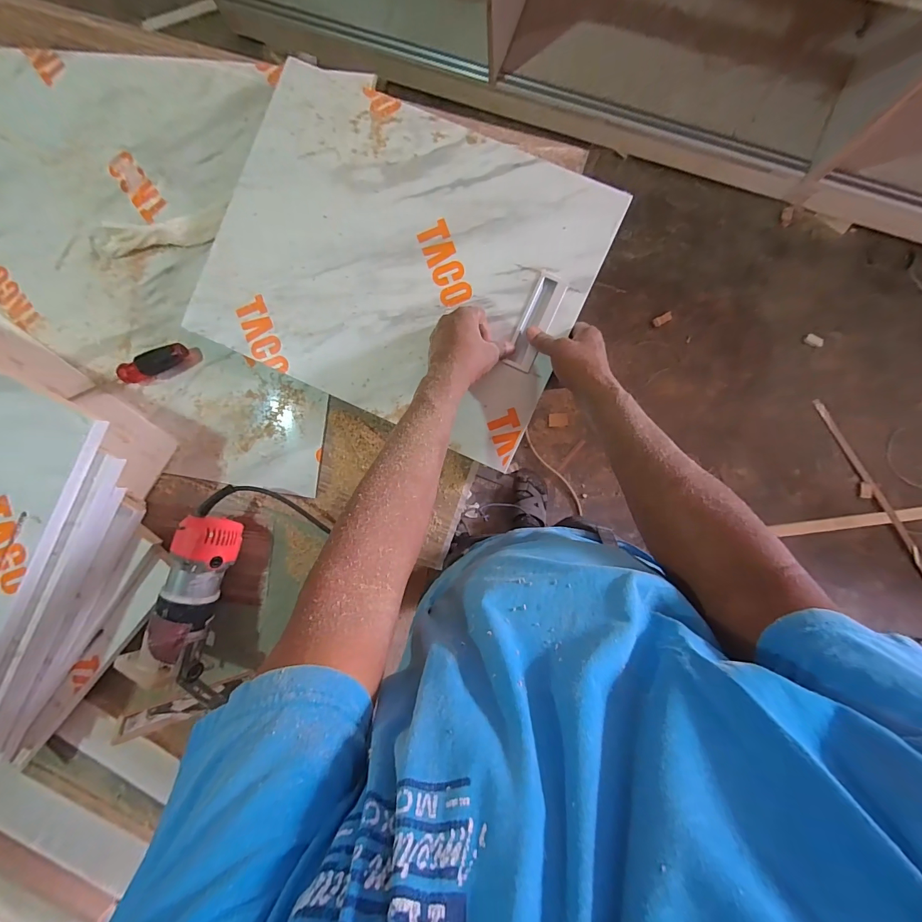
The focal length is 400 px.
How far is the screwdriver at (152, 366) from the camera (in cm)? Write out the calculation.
Opposite edges: (118, 380), (187, 348)
True size parallel to the image plane ≈ 11.3 cm
Size in the image = sqrt((187 - 118)^2 + (380 - 348)^2) = 76 px
Depth = focal length * true size / size in the image = 400 * 11.3 / 76 = 59.5 cm
